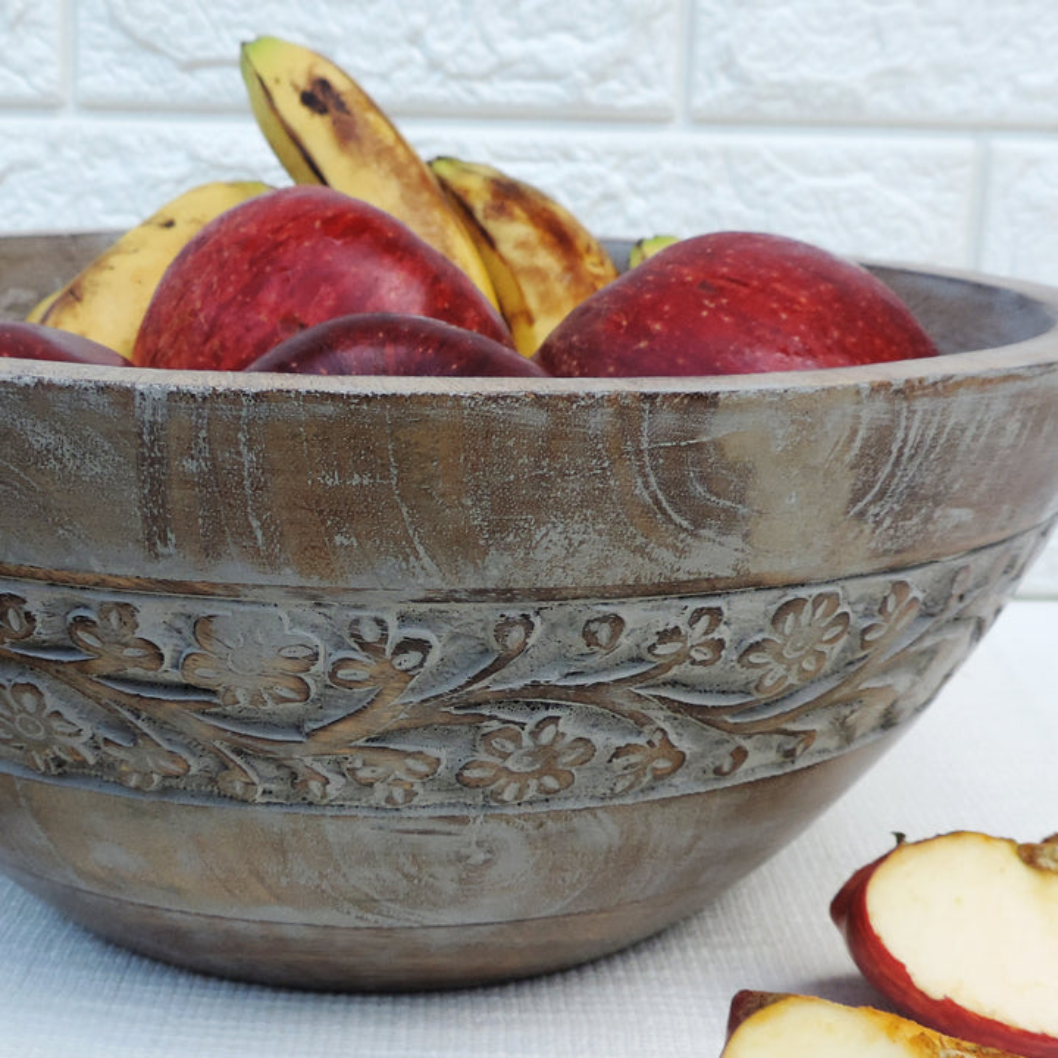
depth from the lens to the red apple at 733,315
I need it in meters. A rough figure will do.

Close to 0.43 meters.

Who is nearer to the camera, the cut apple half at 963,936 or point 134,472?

Point 134,472, by the look of it.

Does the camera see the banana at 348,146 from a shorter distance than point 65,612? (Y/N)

N

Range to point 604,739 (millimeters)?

Approximately 390 millimeters.

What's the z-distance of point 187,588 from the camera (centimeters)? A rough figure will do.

Estimated at 37 centimeters.

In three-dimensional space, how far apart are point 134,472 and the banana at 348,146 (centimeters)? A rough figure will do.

Roughly 25 centimeters.

